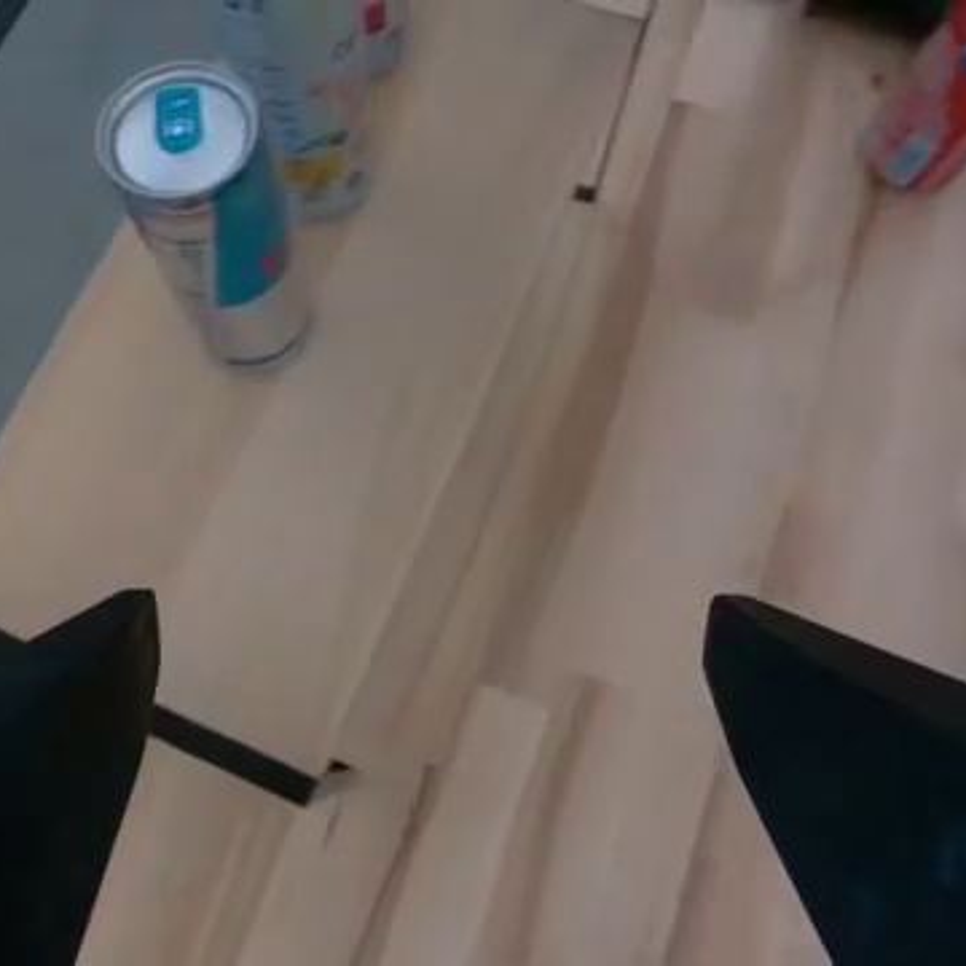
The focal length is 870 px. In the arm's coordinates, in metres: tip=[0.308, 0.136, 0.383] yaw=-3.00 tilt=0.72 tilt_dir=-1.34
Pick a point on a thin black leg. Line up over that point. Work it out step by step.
Thin black leg: pixel (232, 758)
Where the gripper would land: (457, 786)
Offset right in the image ≈ -0.081 m
Offset up in the image ≈ 0.003 m
Image right, in the arm's axes = (cos(yaw), sin(yaw)) = (cos(-3.00), sin(-3.00)) = (-0.990, -0.141)
Image up, in the arm's axes = (-sin(yaw), cos(yaw)) = (0.141, -0.990)
Move = offset right × image right + offset up × image up = -0.081 × (-0.990, -0.141) + 0.003 × (0.141, -0.990) = (0.081, 0.008) m
Goal = tip + move = (0.308, 0.136) + (0.081, 0.008) = (0.389, 0.144) m
Distance to move = √(0.081² + 0.008²) = 0.081 m
Already lined up (within 0.02 m)? 0.081 ≥ 0.02, so no
